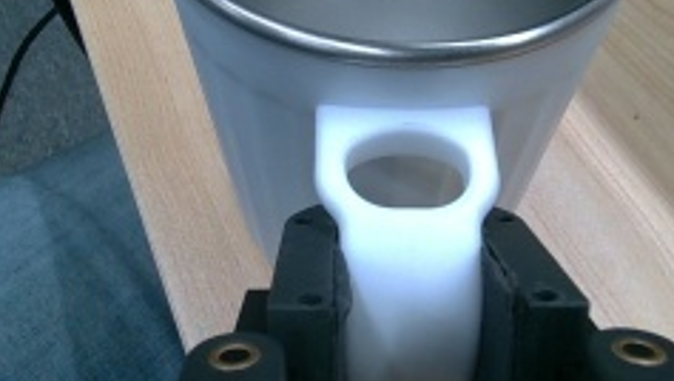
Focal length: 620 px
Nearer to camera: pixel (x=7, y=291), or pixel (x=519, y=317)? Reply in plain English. Pixel (x=519, y=317), I think.
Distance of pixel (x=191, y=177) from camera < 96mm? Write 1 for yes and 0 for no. 0
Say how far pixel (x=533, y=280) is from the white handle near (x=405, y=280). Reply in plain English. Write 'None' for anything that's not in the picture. Close to 15mm.
